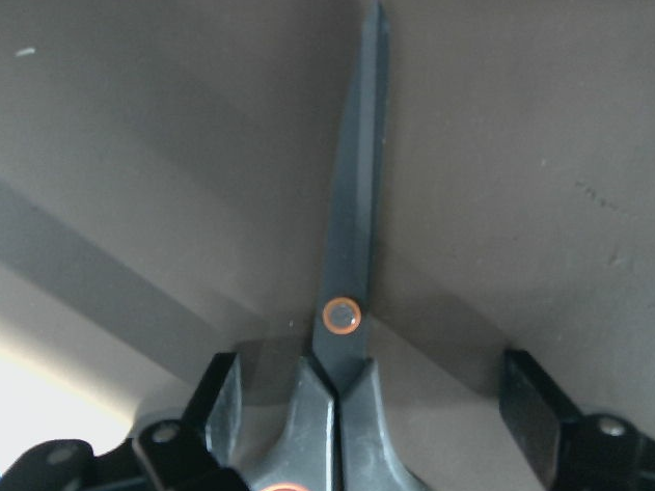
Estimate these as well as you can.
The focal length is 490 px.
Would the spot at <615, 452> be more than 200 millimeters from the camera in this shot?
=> no
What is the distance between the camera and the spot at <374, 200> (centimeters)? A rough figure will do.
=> about 13 centimeters
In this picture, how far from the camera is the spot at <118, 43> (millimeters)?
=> about 127 millimeters
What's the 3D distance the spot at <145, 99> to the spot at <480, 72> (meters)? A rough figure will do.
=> about 0.09 meters
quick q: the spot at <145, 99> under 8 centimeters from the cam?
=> no
